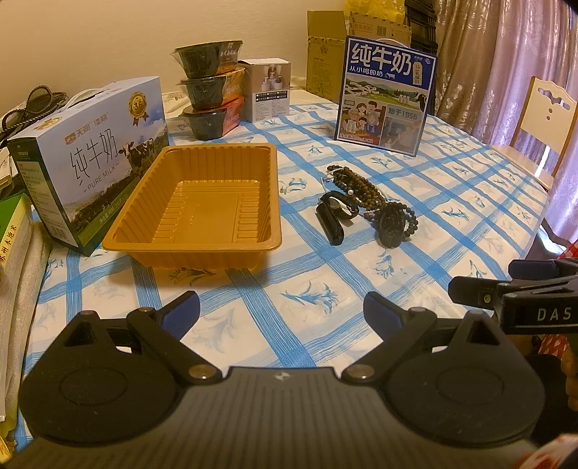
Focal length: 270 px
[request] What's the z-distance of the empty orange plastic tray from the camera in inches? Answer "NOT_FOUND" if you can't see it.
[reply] Around 17.3 in.
